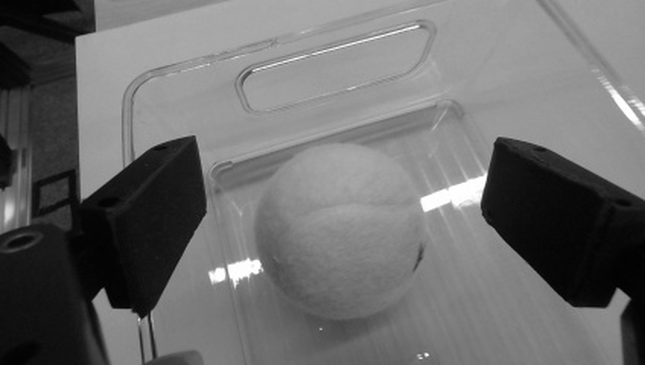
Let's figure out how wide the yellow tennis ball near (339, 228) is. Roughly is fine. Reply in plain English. The physical width of the yellow tennis ball near (339, 228) comes out to 58 millimeters.
